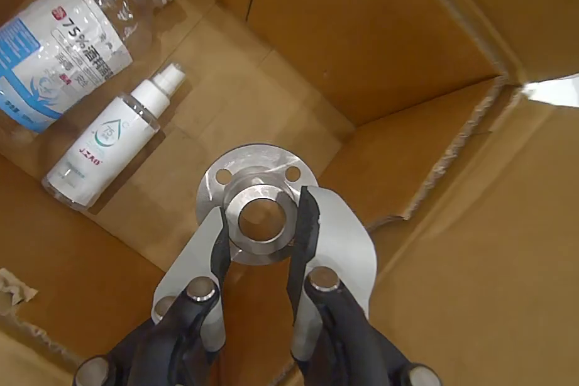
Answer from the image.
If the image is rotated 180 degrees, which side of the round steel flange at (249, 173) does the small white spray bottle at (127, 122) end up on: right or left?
right
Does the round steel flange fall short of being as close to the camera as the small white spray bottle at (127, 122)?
no
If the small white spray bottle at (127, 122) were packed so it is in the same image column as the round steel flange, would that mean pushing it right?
yes
